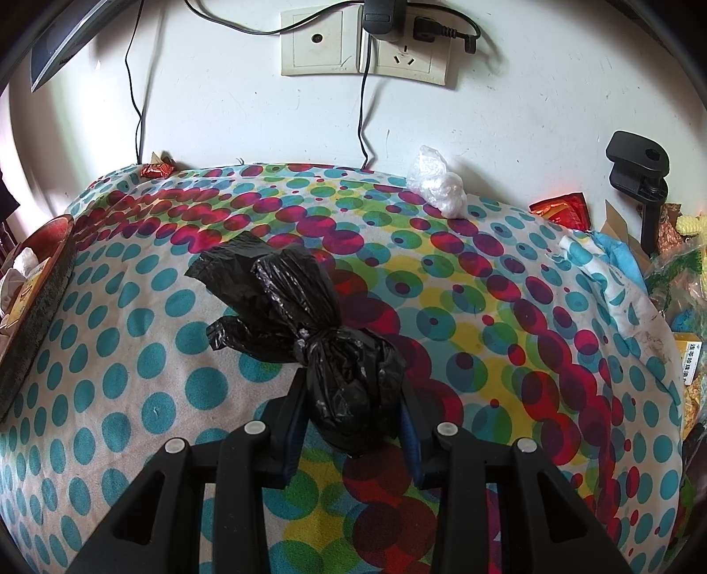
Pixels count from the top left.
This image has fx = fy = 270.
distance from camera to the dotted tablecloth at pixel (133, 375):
122 mm
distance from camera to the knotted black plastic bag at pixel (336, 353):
105 mm
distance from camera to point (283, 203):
235 mm
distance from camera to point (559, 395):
120 mm
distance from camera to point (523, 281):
181 mm
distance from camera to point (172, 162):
314 mm
